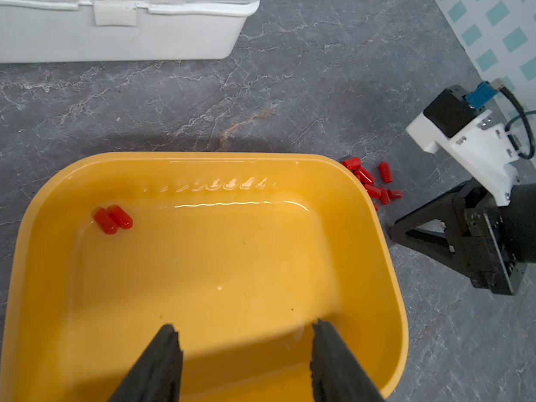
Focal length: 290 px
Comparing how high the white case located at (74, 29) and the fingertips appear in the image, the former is higher.
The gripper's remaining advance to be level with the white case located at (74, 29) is 0.19 m.
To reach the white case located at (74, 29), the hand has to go left.
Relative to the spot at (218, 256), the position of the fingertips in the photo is lower.
